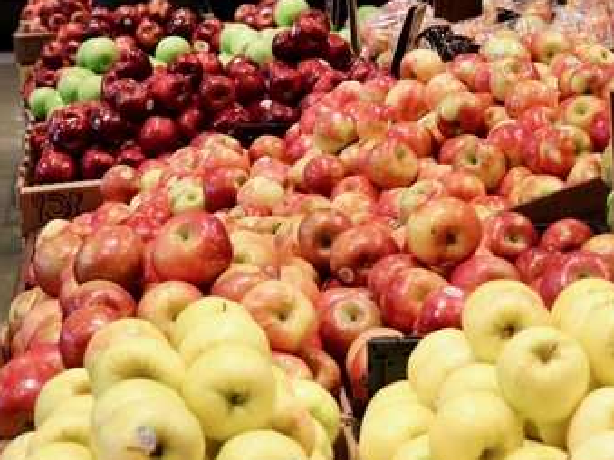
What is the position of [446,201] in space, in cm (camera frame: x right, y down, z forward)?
(25, -5, 266)

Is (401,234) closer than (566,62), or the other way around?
(401,234)

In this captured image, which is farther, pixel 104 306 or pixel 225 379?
pixel 104 306

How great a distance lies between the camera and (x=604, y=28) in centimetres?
417

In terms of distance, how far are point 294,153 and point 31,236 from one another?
724 millimetres

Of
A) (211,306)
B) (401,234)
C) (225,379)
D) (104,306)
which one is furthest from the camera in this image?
(401,234)

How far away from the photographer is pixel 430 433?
1883mm

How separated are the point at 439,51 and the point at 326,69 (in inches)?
14.2

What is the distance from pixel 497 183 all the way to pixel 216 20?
2599 mm

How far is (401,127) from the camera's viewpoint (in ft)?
11.1

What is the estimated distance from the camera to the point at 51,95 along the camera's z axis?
5143 millimetres

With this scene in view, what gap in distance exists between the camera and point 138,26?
5.48m

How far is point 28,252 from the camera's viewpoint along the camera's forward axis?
366 centimetres

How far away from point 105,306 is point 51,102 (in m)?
2.82

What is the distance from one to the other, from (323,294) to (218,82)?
1711 mm

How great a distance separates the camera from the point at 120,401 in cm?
163

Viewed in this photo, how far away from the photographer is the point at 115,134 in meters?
4.16

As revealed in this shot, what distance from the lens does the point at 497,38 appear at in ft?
13.1

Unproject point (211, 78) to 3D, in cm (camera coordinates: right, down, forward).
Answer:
(-28, -44, 428)

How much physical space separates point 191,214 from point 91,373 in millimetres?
798

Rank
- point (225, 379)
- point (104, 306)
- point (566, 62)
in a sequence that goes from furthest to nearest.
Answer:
point (566, 62) > point (104, 306) > point (225, 379)

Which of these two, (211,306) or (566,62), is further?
(566,62)

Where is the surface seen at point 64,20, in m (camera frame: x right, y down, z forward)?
(-1.17, -1.01, 7.01)
